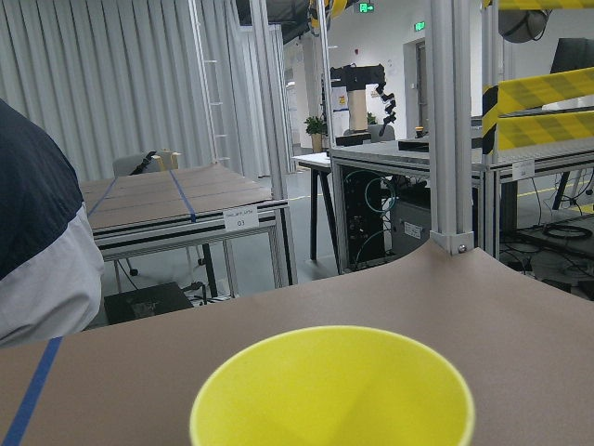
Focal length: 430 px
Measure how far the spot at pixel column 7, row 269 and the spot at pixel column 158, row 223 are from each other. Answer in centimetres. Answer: 44.4 cm
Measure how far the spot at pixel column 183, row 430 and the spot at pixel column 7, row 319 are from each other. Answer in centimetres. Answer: 42.2 cm
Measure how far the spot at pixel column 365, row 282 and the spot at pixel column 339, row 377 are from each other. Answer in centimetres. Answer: 26.1 cm
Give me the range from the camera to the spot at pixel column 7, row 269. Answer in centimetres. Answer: 53.8 cm
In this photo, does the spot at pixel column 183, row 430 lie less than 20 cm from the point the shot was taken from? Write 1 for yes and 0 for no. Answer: 0
